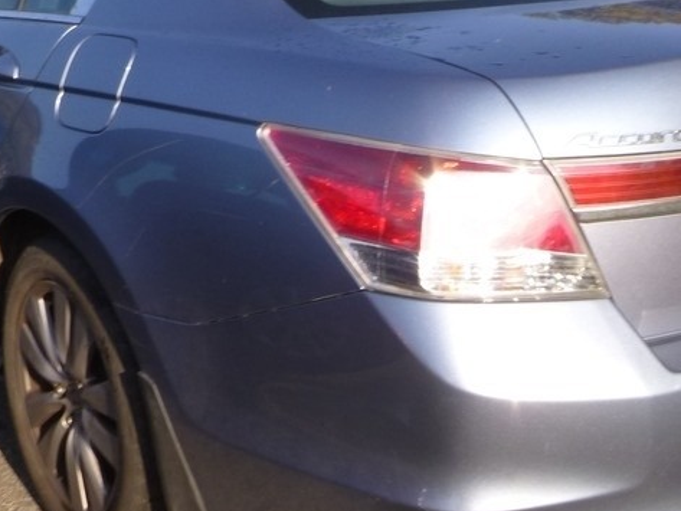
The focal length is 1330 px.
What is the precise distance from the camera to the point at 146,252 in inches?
102

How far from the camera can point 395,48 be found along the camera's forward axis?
2.39 meters

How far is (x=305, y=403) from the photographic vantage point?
2355 mm

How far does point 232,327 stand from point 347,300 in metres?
0.29

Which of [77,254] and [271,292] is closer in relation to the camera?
[271,292]

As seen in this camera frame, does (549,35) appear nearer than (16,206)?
Yes

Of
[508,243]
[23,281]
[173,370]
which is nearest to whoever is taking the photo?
[508,243]

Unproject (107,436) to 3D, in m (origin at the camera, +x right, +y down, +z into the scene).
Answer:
(-0.51, 0.39, 2.94)

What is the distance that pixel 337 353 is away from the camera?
89.6 inches

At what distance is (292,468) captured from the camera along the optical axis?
2.40 meters

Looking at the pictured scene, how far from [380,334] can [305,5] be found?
758mm

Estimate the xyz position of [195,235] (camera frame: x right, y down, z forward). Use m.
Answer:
(-0.27, -0.04, 2.49)

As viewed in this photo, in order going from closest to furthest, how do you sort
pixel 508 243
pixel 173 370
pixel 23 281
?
pixel 508 243, pixel 173 370, pixel 23 281

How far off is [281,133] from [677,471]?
91cm

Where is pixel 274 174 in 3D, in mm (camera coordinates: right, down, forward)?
(-117, -143, 2349)

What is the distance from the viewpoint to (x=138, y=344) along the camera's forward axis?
267cm

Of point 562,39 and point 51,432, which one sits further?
point 51,432

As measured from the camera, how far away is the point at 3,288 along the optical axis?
3.33 meters

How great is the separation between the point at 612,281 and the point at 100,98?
1170 mm

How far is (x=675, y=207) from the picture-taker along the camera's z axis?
7.58 ft

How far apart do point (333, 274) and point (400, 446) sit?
309 millimetres

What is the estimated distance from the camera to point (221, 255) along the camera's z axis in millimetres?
2437

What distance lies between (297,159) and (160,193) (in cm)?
37
